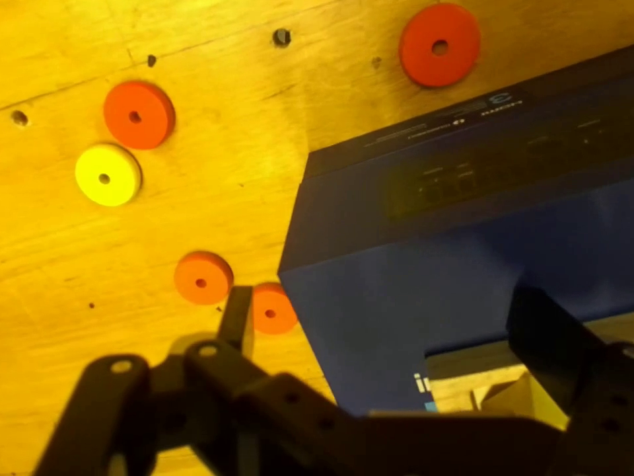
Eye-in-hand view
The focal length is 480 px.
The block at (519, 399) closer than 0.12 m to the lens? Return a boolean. false
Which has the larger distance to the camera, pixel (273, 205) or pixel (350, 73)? pixel (273, 205)
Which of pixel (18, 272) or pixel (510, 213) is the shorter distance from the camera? pixel (510, 213)
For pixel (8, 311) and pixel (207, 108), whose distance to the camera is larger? pixel (8, 311)
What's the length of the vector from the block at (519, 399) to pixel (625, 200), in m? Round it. approx. 0.07 m
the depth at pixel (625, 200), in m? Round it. approx. 0.14 m
